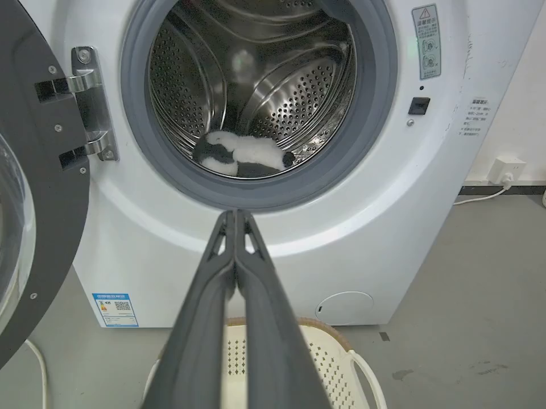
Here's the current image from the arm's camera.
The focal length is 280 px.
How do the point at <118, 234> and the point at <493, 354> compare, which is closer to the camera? point at <118, 234>
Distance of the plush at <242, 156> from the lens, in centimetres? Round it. 55
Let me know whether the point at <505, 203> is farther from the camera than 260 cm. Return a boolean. False
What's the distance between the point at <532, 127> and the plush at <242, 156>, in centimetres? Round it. 109
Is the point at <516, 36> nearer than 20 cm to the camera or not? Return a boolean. False
